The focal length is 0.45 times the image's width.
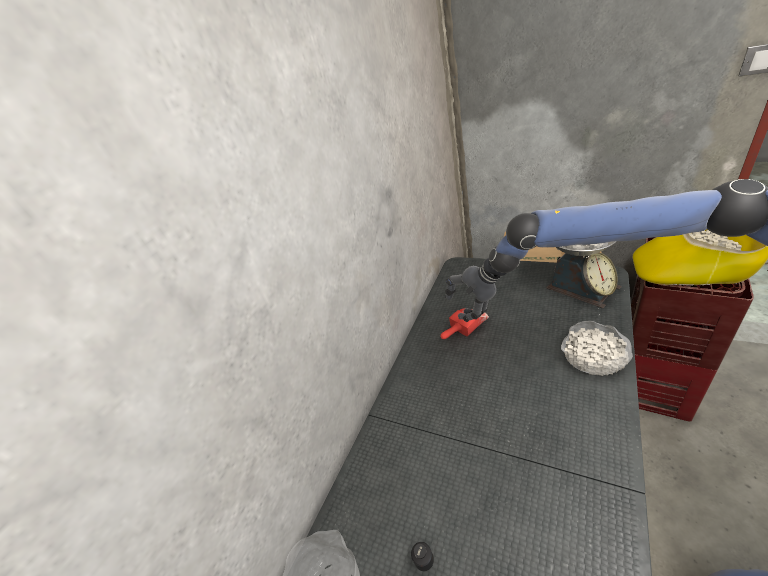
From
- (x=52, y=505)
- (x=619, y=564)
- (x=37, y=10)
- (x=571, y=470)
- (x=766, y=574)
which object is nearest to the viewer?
(x=37, y=10)

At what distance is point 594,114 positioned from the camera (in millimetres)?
1470

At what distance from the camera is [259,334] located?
73.1 cm

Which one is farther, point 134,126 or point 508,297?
point 508,297

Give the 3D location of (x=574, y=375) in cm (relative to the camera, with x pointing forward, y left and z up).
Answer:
(111.9, -58.6, -26.9)

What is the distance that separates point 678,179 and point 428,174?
3.376 ft

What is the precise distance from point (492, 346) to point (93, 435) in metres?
1.10

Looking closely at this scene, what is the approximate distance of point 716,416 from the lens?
1631 millimetres

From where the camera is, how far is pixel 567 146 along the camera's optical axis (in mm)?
1582

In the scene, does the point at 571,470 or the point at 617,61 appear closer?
the point at 571,470

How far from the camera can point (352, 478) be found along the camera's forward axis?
1.02 meters

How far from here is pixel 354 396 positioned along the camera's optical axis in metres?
1.10

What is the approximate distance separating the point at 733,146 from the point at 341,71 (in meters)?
1.48

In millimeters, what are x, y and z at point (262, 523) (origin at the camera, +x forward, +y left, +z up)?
(789, 264, -511)

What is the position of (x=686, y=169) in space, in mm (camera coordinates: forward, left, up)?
(1461, -1215, 476)

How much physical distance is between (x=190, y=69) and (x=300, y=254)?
1.262 ft

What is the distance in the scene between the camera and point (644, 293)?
1.37 meters

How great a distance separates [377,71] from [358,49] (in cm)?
10.6

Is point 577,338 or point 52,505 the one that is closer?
point 52,505

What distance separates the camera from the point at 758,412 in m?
1.61

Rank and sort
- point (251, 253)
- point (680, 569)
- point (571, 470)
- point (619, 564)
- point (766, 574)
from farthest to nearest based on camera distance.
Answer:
point (680, 569)
point (766, 574)
point (571, 470)
point (619, 564)
point (251, 253)

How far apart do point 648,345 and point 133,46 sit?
1926 millimetres

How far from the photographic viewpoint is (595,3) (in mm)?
1267
